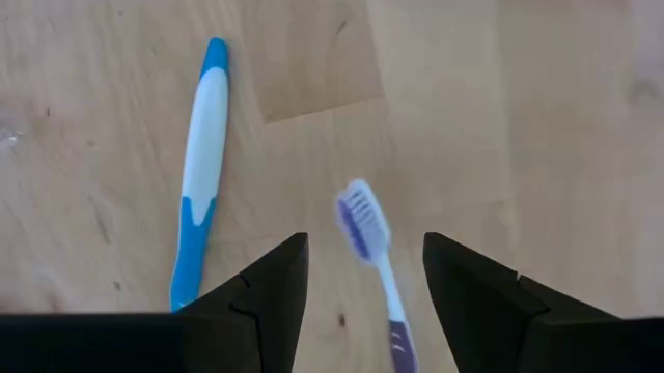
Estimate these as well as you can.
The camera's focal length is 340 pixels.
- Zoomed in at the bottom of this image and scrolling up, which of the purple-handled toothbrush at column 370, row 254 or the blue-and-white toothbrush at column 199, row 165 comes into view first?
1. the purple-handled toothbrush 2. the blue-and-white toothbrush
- 1
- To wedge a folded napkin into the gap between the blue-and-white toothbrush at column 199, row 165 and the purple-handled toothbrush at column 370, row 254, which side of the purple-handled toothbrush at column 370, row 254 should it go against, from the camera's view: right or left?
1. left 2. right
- 1
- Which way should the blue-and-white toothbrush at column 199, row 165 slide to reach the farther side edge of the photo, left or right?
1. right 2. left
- 1
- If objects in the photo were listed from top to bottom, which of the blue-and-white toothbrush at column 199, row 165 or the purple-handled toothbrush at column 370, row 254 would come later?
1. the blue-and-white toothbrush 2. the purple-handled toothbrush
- 2
